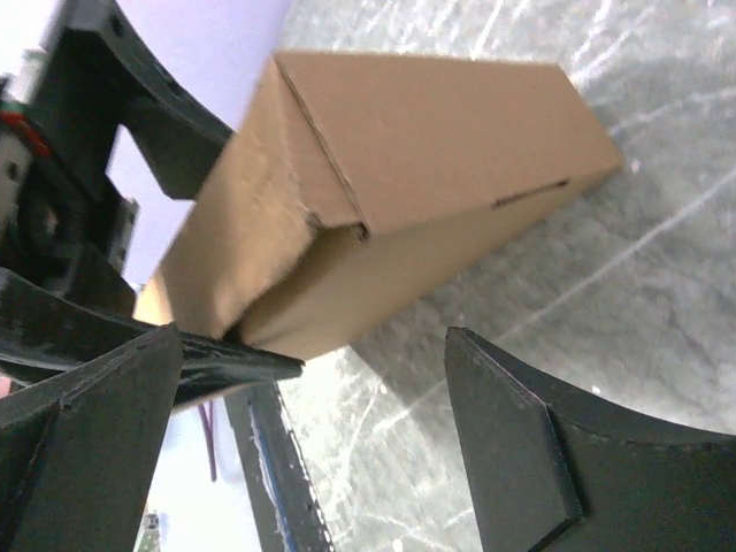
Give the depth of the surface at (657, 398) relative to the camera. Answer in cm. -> 21.9 centimetres
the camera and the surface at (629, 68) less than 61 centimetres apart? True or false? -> true
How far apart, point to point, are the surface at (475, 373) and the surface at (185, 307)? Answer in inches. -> 5.0 inches
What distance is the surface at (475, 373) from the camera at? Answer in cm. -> 11.9 centimetres
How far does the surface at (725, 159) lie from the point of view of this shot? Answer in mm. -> 214 millimetres
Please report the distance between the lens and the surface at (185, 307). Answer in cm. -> 19.9 centimetres
